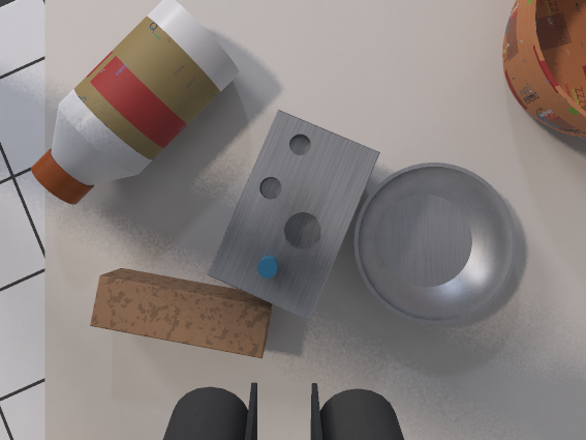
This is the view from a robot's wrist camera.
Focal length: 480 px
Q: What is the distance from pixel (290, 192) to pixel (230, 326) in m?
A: about 0.083 m
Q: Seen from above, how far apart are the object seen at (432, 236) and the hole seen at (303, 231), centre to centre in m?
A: about 0.072 m
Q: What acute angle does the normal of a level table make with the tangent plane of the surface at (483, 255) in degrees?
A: about 49 degrees
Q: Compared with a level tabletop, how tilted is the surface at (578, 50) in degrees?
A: about 0 degrees
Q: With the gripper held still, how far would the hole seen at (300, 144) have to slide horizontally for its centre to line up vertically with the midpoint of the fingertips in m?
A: about 0.062 m
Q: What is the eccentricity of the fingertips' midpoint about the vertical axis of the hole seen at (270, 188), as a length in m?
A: about 0.043 m
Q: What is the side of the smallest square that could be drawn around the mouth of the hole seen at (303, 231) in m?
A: about 0.017 m
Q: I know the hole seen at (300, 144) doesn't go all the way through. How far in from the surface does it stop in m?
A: about 0.011 m
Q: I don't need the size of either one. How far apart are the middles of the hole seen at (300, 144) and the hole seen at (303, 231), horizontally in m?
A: about 0.039 m
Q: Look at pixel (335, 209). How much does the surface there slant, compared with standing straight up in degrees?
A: about 90 degrees
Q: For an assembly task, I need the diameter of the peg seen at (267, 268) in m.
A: about 0.008 m
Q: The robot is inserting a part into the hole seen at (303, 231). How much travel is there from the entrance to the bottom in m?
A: about 0.012 m
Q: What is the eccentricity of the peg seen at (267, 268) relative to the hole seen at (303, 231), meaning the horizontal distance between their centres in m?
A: about 0.022 m
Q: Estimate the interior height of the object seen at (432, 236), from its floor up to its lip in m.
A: about 0.019 m
